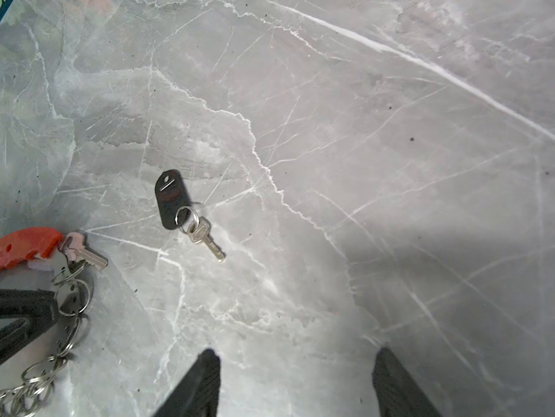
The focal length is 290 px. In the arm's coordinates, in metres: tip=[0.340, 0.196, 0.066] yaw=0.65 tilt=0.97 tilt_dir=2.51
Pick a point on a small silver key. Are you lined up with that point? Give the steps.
Small silver key: at (200, 230)
Spot straight below the gripper: (333, 355)
Gap right in the image: about -0.083 m
Gap up in the image: about 0.068 m
Image right, in the arm's axes = (cos(yaw), sin(yaw)) = (cos(0.65), sin(0.65)) = (0.796, 0.605)
Image up, in the arm's axes = (-sin(yaw), cos(yaw)) = (-0.605, 0.796)
Move = gap right * image right + gap up * image up = -0.083 * (0.796, 0.605) + 0.068 * (-0.605, 0.796) = (-0.107, 0.004) m
New position = tip + move = (0.340, 0.196) + (-0.107, 0.004) = (0.233, 0.200) m
Length of the move = sqrt((-0.107)^2 + 0.004^2) = 0.107 m
Lined up (within 0.02 m)? 0.107 >= 0.02, so no
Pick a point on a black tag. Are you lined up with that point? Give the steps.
Black tag: at (171, 192)
Spot straight below the gripper: (333, 355)
Gap right in the image: about -0.111 m
Gap up in the image: about 0.097 m
Image right, in the arm's axes = (cos(yaw), sin(yaw)) = (cos(0.65), sin(0.65)) = (0.796, 0.605)
Image up, in the arm's axes = (-sin(yaw), cos(yaw)) = (-0.605, 0.796)
Move = gap right * image right + gap up * image up = -0.111 * (0.796, 0.605) + 0.097 * (-0.605, 0.796) = (-0.147, 0.010) m
New position = tip + move = (0.340, 0.196) + (-0.147, 0.010) = (0.193, 0.206) m
Length of the move = sqrt((-0.147)^2 + 0.010^2) = 0.147 m
Lined up (within 0.02 m)? 0.147 >= 0.02, so no
